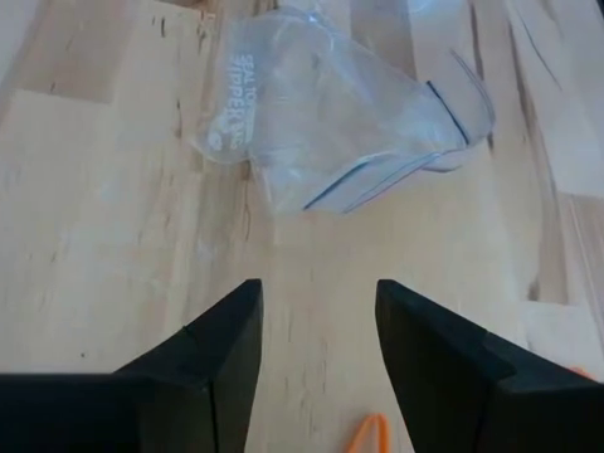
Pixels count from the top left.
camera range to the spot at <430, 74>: 27 centimetres
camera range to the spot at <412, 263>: 21 centimetres
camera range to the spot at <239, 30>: 25 centimetres
